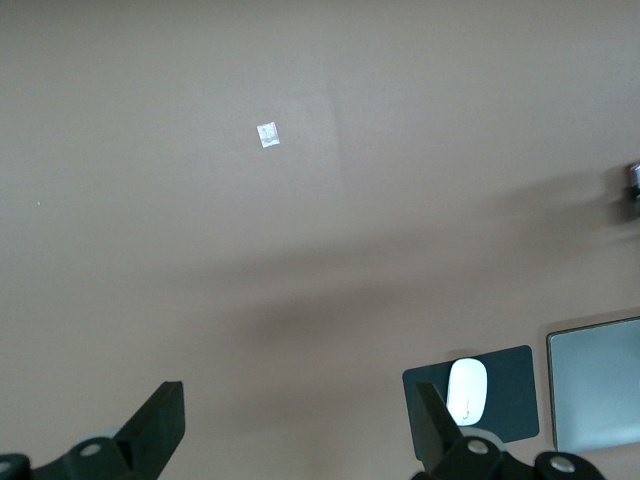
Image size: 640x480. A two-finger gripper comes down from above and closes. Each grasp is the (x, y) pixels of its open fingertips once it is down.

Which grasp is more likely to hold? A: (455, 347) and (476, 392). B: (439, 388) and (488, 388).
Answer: B

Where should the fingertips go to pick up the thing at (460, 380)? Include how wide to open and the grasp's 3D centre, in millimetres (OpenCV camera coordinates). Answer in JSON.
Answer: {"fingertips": [[439, 387], [488, 389]], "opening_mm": 79, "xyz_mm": [220, 225, 602]}

